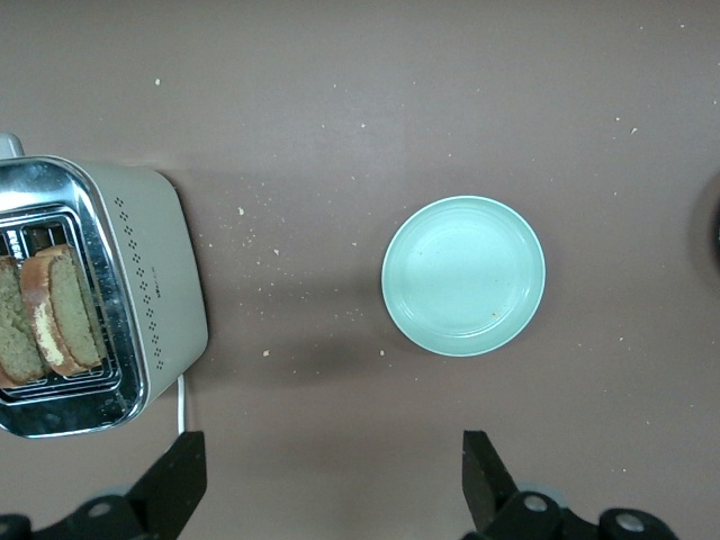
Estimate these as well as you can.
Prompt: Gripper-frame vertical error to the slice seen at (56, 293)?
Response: up by 33 millimetres

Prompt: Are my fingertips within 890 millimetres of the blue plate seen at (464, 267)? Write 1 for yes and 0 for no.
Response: 1

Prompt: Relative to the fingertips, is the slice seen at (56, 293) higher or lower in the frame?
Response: higher

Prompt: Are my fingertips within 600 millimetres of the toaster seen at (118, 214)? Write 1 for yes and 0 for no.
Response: 1

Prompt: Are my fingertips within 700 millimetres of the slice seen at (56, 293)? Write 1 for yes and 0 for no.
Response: 1

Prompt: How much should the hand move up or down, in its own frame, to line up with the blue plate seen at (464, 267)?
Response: up by 38 millimetres

